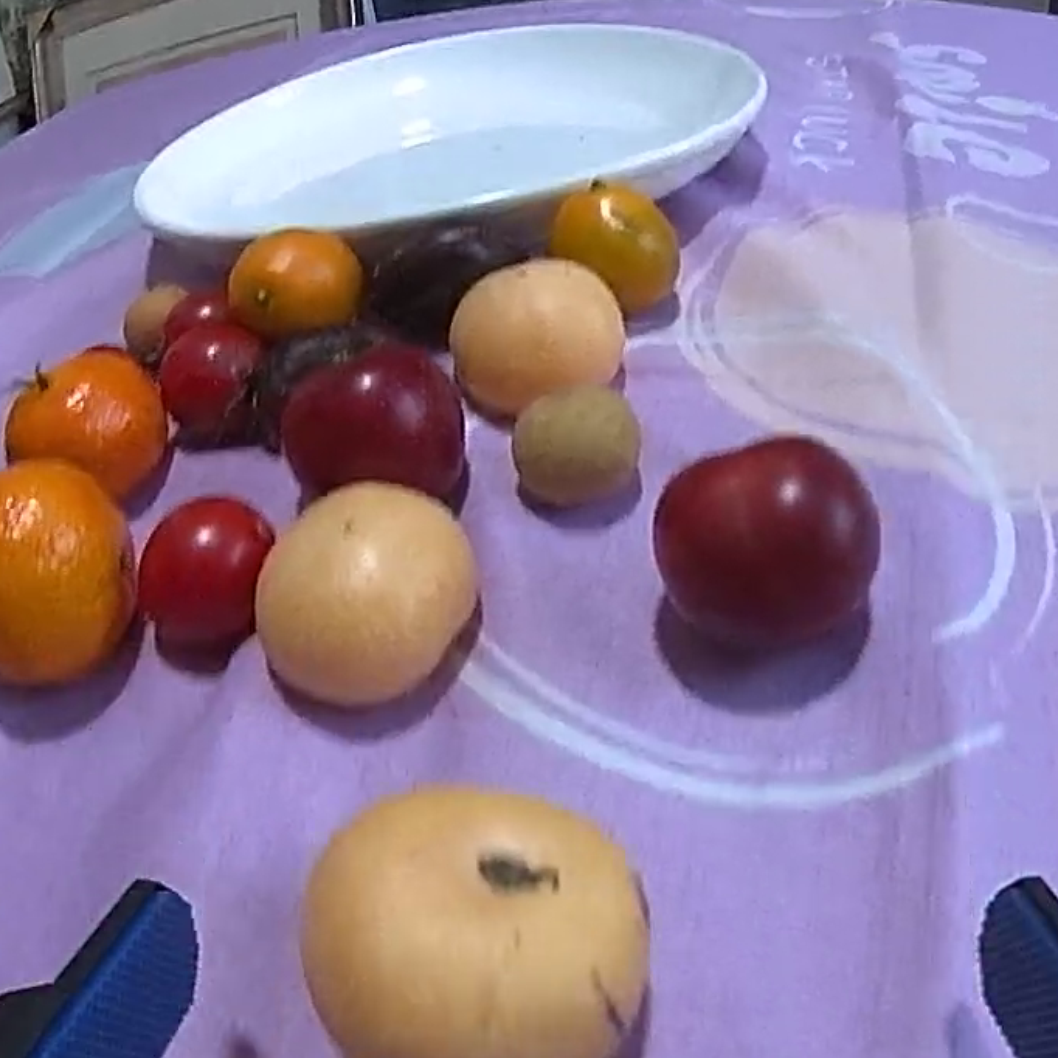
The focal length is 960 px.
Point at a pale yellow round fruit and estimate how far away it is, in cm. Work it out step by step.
Position in the image: (371, 587)
Endpoints: (304, 695), (424, 496)
Apparent span = √((424 − 304)² + (695 − 496)²) = 232 px
Actual span ≈ 4.4 cm
Depth = focal length × actual span / apparent span = 960 × 4.4 / 232 = 18.2 cm
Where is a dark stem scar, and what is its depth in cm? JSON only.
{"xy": [501, 874], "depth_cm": 11.8}
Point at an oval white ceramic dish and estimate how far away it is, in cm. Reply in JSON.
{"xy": [484, 124], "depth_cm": 39.6}
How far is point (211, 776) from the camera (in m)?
0.173
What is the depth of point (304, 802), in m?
0.167
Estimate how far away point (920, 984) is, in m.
0.132
